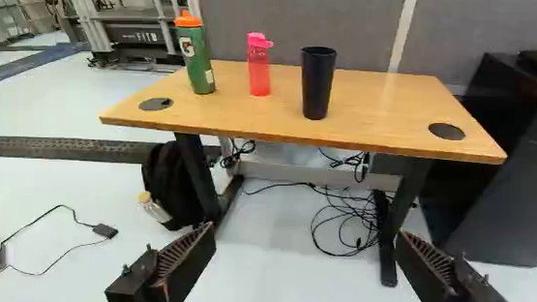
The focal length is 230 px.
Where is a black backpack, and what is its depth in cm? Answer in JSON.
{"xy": [171, 183], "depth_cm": 107.4}
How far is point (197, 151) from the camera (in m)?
0.901
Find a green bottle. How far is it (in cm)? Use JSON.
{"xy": [195, 56], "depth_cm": 68.7}
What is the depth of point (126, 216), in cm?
126.9
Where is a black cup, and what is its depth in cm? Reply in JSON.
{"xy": [316, 83], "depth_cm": 57.4}
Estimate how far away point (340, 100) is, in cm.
76.8
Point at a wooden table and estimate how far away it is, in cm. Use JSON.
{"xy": [392, 125], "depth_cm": 64.5}
